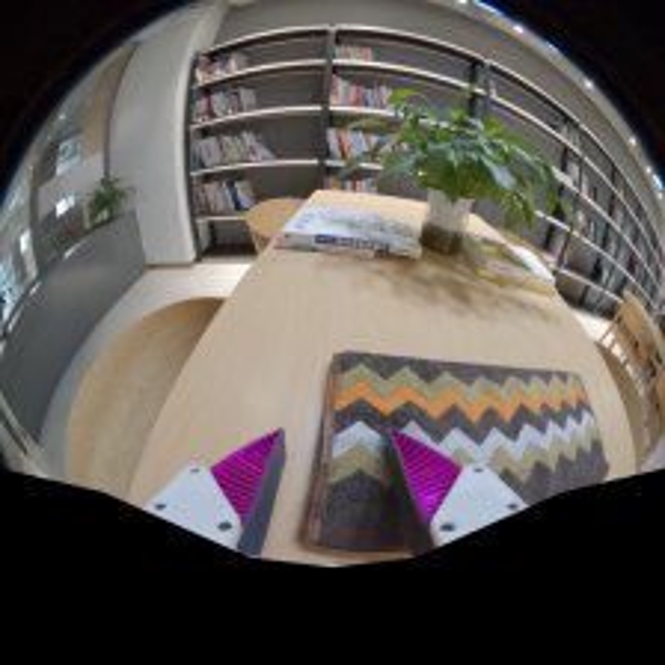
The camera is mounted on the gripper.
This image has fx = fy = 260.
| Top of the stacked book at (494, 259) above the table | 4.1 centimeters. |
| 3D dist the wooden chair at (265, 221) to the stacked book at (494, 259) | 67.6 centimeters. |
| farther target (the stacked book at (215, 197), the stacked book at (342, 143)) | The stacked book at (215, 197). |
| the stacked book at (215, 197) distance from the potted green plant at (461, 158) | 205.9 centimeters. |
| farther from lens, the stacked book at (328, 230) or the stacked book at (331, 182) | The stacked book at (331, 182). |
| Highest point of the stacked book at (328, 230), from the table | 3.8 centimeters. |
